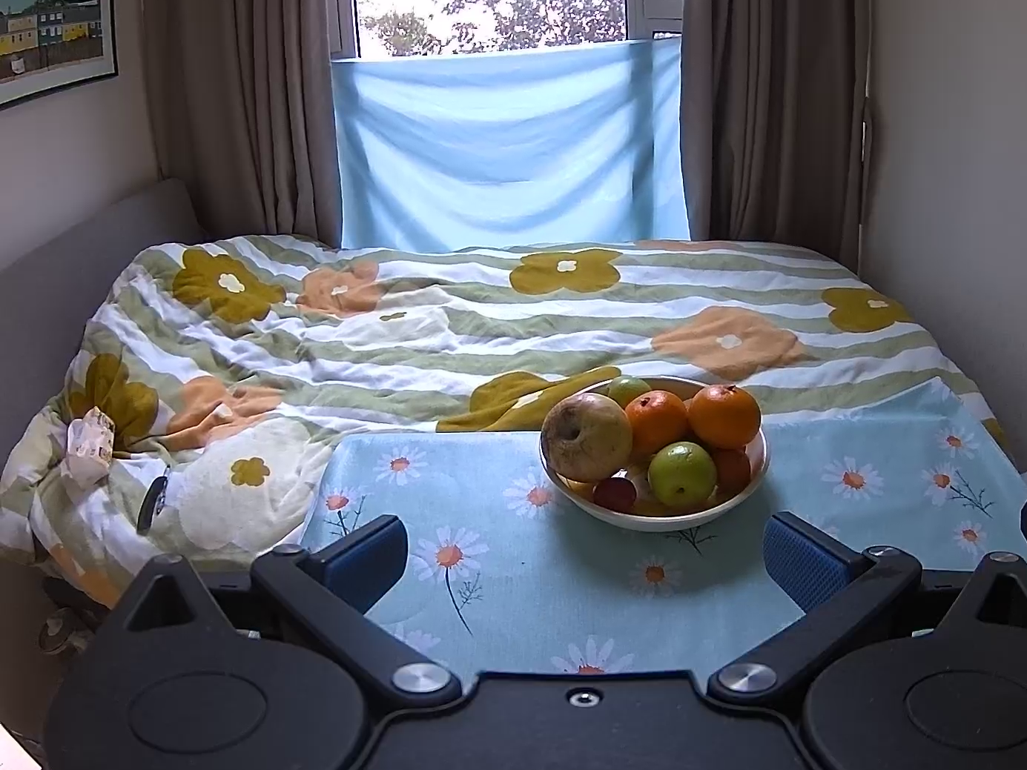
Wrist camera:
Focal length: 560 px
[request] In terms of the image's left and right, which way does the large brownish apple seen at (586, 436) go to reach the white bowl seen at (760, 453)?
[reply] right
[request] Considering only width, is the large brownish apple seen at (586, 436) too wide to pass between fingers opened to 4 centimetres? True or false?
[reply] True.
[request] What displacement of the large brownish apple seen at (586, 436), in camera-frame left/right, up/down and forward/back, would make it coincide with the green apple seen at (681, 476)? Report lengths in cm.
[reply] right by 7.3 / down by 3.1 / forward by 0.3
